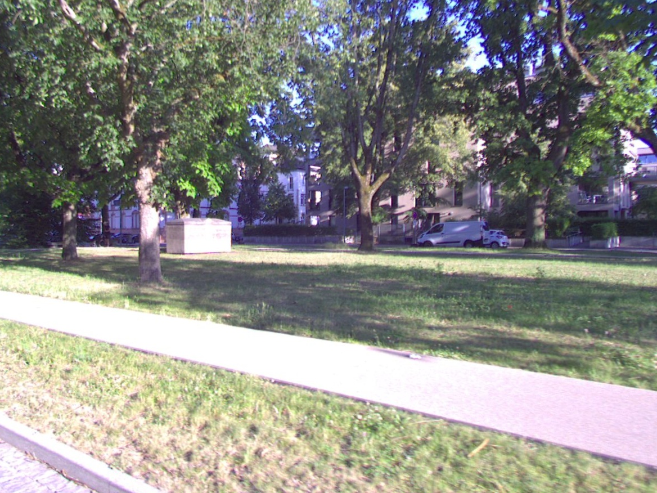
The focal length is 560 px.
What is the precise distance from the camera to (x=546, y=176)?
28657 mm

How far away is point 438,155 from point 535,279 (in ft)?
119

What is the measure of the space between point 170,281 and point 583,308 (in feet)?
27.7

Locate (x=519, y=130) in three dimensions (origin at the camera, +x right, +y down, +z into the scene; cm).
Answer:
(1004, -598, 3069)

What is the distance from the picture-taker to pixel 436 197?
2101 inches

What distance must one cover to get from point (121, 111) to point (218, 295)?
180 inches

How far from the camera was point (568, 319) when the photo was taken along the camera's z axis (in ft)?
23.8

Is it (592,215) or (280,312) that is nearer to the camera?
(280,312)

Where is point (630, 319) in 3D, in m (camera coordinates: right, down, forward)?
(3.62, 0.85, 7.20)

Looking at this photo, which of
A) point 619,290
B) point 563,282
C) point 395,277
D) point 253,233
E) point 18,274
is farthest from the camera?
point 253,233

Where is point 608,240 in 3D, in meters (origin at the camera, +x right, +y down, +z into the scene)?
(19.91, -0.50, 42.44)

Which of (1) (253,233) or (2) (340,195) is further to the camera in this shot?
(1) (253,233)

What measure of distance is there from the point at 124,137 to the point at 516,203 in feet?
128

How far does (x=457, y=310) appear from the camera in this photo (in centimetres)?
798

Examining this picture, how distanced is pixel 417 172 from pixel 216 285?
1594 inches

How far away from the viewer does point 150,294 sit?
10.5 m

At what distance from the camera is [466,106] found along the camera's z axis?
102 ft

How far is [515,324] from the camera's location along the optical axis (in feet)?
23.4

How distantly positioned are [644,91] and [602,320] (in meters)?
13.2

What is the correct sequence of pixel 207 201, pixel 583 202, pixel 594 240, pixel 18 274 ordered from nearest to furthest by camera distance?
pixel 18 274 → pixel 207 201 → pixel 594 240 → pixel 583 202

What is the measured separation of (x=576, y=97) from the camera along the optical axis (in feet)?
107

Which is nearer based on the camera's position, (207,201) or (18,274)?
(18,274)

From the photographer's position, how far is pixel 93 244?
119 ft
